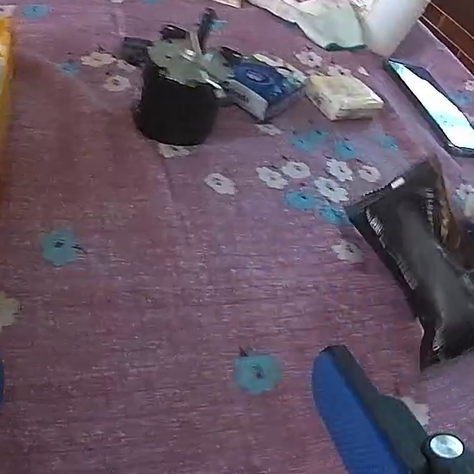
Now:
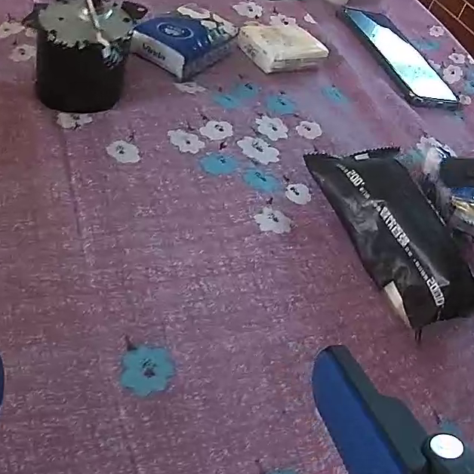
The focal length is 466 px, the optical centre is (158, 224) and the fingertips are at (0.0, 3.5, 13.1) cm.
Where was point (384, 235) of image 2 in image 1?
[431, 266]
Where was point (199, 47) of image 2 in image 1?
[278, 94]
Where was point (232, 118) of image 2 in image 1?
[307, 160]
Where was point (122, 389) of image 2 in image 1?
[238, 389]
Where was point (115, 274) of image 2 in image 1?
[225, 290]
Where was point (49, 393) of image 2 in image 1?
[175, 392]
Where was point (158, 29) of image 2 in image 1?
[243, 73]
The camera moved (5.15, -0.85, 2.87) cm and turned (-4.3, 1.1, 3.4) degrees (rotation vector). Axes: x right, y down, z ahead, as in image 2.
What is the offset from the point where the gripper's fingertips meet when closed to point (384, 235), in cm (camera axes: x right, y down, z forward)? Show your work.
Same point in image 1: (431, 266)
Lens distortion: too large to triangulate
Depth by eye ≈ 22.8 cm
Right of the camera ≈ 12.1 cm
Down from the camera ≈ 0.6 cm
From the fingertips = (right, down, depth) − fingertips = (12.1, 0.6, 22.8) − (0.0, 3.5, 13.1) = (12.1, -2.9, 9.7) cm
Between the fingers? no
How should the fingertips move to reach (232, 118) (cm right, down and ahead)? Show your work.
Same point in image 1: (307, 160)
Lens distortion: too large to triangulate
Depth by eye ≈ 29.8 cm
Right of the camera = (x − centre x) × depth / focal length = (232 − 158) × 29.8 / 466 = 4.7 cm
Down from the camera = (y − centre y) × depth / focal length = (118 − 224) × 29.8 / 466 = -6.8 cm
From the fingertips = (right, down, depth) − fingertips = (4.7, -6.8, 29.8) − (0.0, 3.5, 13.1) = (4.7, -10.3, 16.7) cm
Between the fingers? no
